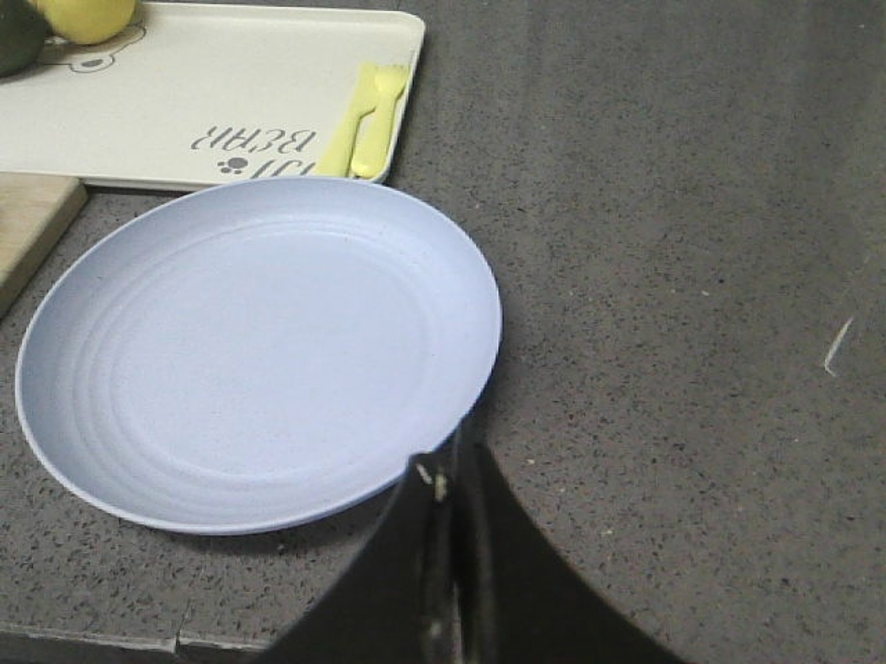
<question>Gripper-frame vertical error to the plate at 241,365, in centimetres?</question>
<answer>down by 7.5 centimetres</answer>
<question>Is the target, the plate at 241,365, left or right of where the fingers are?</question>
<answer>left</answer>
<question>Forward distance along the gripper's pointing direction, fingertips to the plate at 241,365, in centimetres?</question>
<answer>21.9 centimetres</answer>
